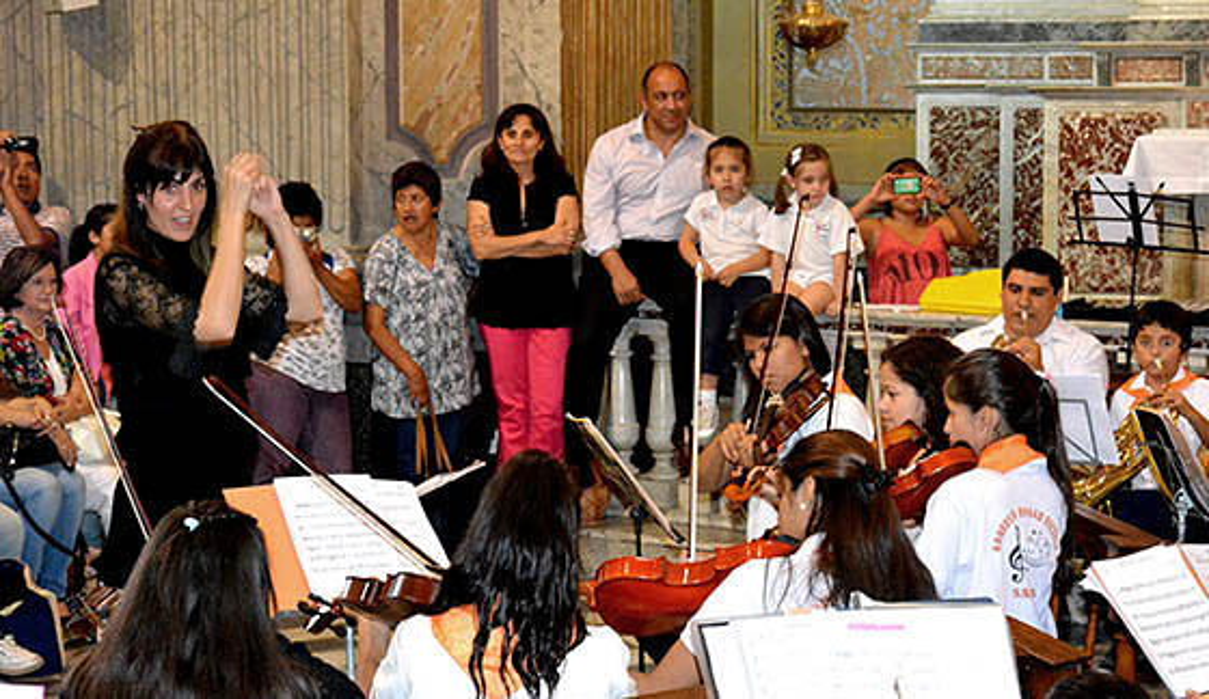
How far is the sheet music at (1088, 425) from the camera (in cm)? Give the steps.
Edges: (1077, 374), (1097, 465)
Real span ~ 29.4 cm
Span in pixels = sqrt((1097 - 1077)**2 + (465 - 374)**2) = 93 px
Focal length ~ 1770 px
Depth = focal length * real span / span in pixels = 1770 * 29.4 / 93 = 559.5 cm
